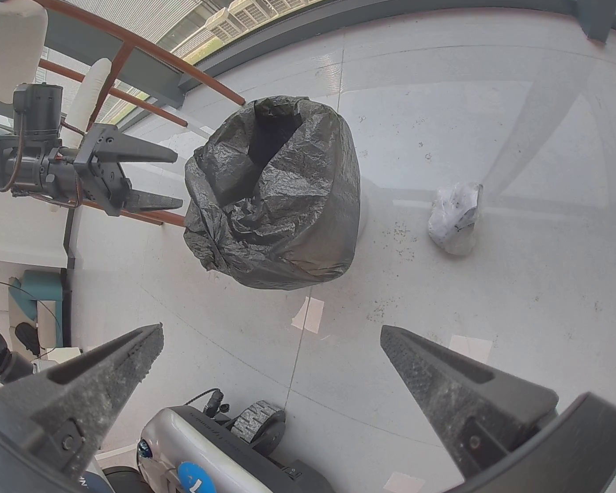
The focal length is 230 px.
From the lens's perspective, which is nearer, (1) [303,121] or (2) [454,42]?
(1) [303,121]

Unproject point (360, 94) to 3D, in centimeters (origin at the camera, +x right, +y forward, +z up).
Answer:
(12.8, 44.6, 33.2)

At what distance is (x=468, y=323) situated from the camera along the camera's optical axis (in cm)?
34.3

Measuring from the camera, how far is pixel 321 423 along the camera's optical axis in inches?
17.39

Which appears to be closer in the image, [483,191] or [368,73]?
[483,191]

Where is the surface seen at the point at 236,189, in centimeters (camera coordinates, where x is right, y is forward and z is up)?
(-10.4, 32.1, 8.4)

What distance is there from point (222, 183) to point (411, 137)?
0.360 metres

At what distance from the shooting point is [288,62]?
1.795ft

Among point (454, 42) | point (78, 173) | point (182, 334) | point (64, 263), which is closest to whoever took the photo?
point (78, 173)

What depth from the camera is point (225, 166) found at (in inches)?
12.02

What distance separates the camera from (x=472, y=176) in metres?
0.350

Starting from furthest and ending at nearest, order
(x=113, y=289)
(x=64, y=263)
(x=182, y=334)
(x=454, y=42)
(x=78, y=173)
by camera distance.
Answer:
(x=64, y=263) > (x=113, y=289) > (x=182, y=334) > (x=454, y=42) > (x=78, y=173)

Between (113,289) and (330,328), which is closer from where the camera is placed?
(330,328)

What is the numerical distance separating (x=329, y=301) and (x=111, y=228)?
1.517 meters

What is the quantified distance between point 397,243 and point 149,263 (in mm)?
955

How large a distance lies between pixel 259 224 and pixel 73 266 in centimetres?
314.1

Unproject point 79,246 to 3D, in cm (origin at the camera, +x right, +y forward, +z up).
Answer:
(-242.1, 173.6, -7.6)

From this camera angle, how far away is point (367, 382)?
410 mm

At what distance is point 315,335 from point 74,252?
3.130 meters

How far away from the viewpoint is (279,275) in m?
0.262

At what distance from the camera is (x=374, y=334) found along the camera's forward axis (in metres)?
0.417

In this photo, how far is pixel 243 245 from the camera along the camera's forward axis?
10.07 inches

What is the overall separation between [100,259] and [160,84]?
133.1 centimetres
